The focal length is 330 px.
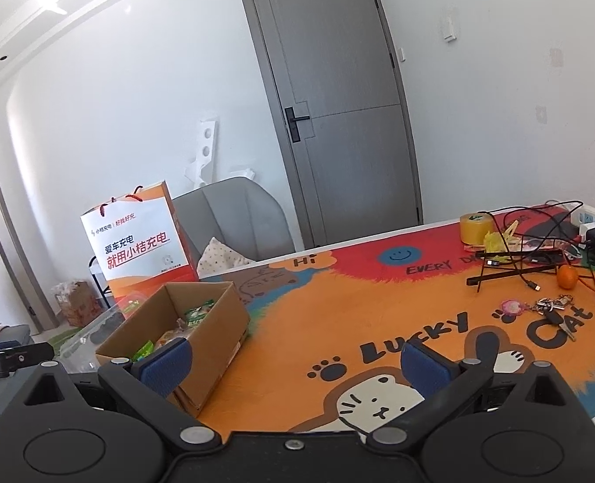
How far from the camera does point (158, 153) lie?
2.044m

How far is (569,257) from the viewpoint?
0.471 m

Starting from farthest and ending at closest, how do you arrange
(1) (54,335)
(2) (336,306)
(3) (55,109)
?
1. (1) (54,335)
2. (3) (55,109)
3. (2) (336,306)

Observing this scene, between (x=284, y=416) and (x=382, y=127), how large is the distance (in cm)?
200.7

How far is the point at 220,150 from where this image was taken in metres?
2.061

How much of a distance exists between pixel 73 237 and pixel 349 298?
2571 millimetres

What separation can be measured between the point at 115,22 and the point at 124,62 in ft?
1.204

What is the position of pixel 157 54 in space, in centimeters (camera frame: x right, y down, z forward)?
(-93.4, -128.0, 180.3)

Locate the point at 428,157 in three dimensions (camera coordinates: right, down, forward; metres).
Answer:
(0.792, -0.521, 1.843)

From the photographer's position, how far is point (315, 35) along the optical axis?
180.0 centimetres

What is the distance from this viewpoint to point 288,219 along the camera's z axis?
2242 mm

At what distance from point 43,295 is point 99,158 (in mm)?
1422

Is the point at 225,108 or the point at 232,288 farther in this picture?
the point at 225,108

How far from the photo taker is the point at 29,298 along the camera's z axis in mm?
2228

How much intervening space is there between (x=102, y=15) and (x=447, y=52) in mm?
2290

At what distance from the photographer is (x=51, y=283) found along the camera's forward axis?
92.84 inches

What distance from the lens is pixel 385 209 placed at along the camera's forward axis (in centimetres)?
221.9

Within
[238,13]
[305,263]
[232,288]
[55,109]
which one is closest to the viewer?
[232,288]

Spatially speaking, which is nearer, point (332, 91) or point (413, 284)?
point (413, 284)

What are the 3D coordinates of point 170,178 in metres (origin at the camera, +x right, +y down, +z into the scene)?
(-0.873, -0.443, 2.111)

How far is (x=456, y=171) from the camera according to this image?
149.0 centimetres

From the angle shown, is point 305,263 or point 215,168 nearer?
point 305,263

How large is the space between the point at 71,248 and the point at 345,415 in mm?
2757
